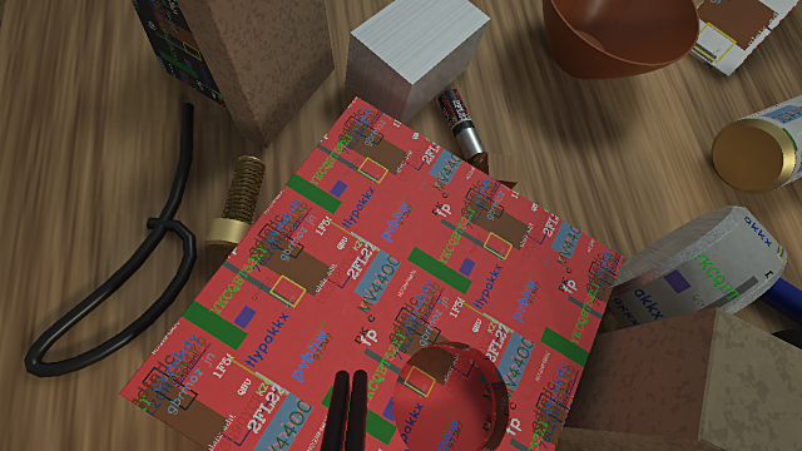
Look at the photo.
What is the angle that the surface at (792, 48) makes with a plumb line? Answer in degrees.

90

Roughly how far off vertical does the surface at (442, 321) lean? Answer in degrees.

90

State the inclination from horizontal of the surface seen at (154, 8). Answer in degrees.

90

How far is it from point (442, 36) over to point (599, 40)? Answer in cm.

16

